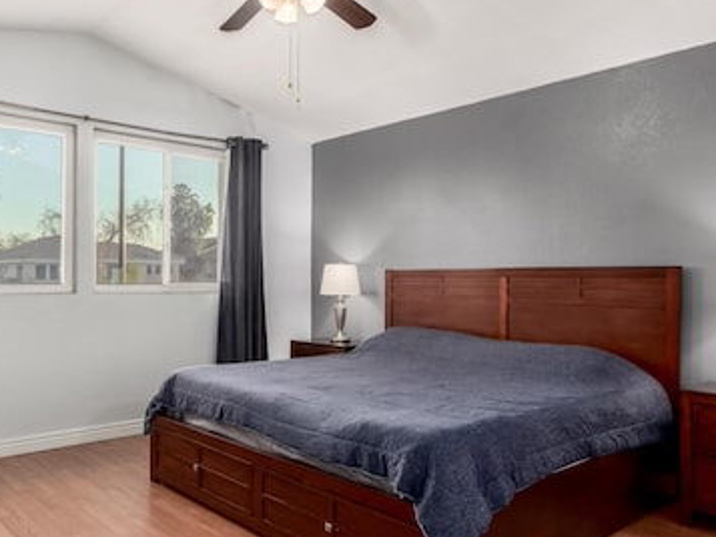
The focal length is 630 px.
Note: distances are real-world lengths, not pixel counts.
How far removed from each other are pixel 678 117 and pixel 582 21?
0.74 m

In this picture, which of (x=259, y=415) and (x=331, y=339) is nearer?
(x=259, y=415)

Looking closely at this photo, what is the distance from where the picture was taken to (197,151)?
16.0ft

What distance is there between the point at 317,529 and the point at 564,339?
210 centimetres

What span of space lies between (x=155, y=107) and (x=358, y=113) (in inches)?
61.3

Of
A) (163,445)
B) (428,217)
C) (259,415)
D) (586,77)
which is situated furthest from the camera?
(428,217)

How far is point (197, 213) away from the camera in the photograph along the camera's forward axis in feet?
16.2

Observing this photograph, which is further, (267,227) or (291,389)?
(267,227)

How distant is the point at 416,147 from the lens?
190 inches

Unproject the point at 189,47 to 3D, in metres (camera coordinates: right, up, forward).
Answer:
(-1.16, 1.51, 4.17)

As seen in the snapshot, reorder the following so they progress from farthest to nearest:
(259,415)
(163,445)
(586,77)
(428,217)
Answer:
(428,217) → (586,77) → (163,445) → (259,415)

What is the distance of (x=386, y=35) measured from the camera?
3.82 m

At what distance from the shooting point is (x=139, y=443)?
4174 mm

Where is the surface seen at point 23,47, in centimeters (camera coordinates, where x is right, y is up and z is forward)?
(-221, 147, 386)

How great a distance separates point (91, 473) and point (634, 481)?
113 inches

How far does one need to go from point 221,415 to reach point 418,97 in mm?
2703

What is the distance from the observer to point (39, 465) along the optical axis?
3589 millimetres

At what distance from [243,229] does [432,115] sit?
166cm

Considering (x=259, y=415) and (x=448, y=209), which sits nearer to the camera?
(x=259, y=415)

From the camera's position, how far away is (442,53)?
395cm

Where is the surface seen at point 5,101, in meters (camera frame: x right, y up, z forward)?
(-2.28, 1.09, 3.76)

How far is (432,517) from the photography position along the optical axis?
6.85 ft

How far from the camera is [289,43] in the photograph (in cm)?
401
